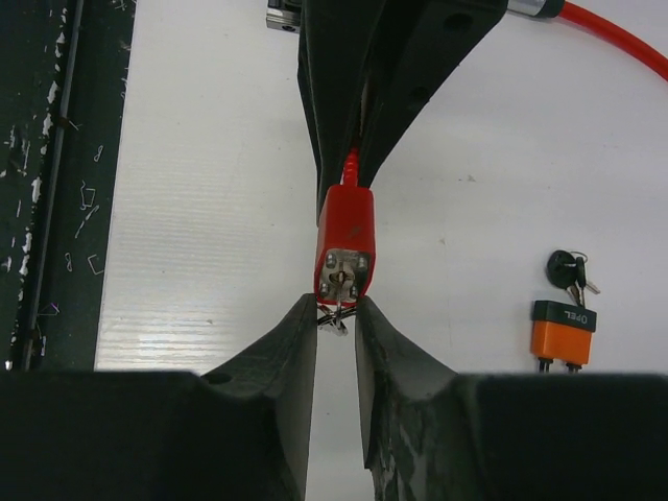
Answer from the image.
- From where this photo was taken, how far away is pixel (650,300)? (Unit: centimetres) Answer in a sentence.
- In this image, the depth of pixel (650,300) is roughly 35.0 centimetres.
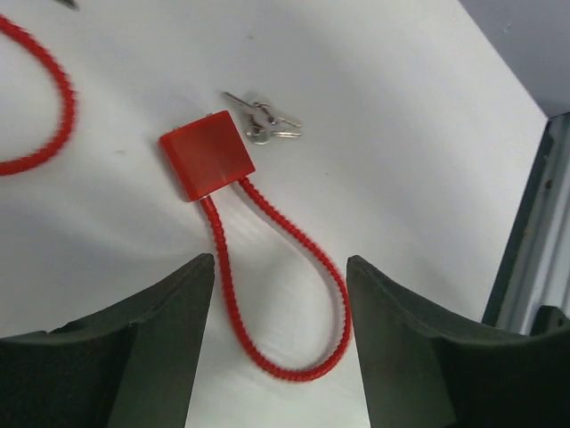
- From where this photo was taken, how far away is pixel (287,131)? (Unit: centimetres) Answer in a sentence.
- In this image, the depth of pixel (287,131) is roughly 18.5 centimetres.
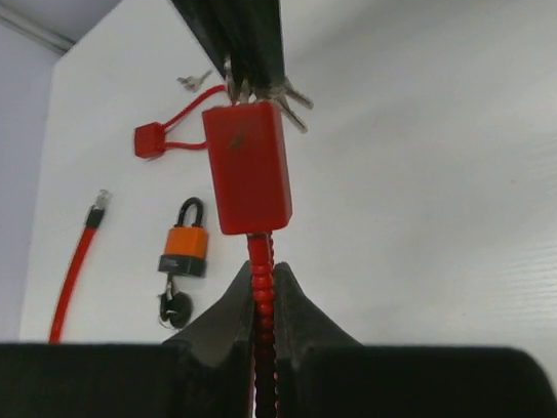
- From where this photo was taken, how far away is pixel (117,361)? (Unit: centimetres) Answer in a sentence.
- In this image, the depth of pixel (117,361) is roughly 3.3 centimetres.
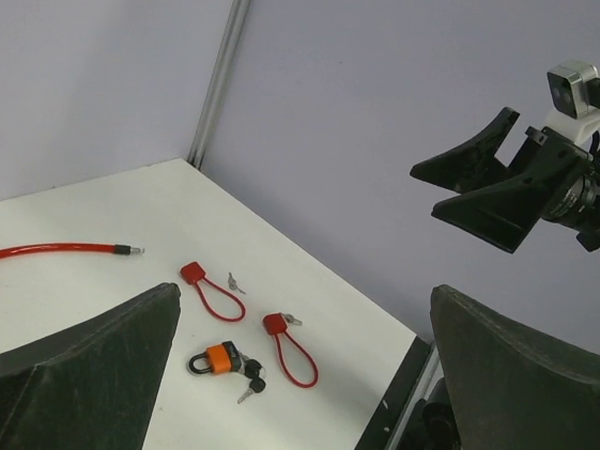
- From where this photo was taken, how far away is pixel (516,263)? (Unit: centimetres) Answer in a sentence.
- In this image, the depth of pixel (516,263) is roughly 77.8 centimetres.
